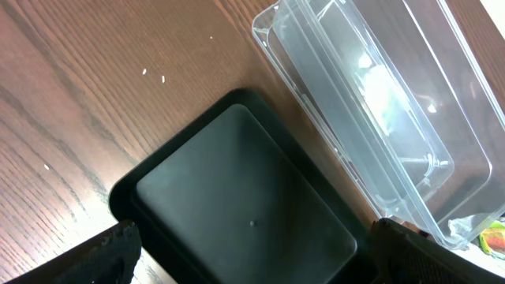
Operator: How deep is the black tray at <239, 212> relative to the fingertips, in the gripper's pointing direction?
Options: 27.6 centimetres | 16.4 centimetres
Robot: 16.4 centimetres
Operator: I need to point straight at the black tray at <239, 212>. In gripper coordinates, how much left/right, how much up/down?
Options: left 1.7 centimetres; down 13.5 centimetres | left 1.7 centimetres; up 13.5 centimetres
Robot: left 1.7 centimetres; down 13.5 centimetres
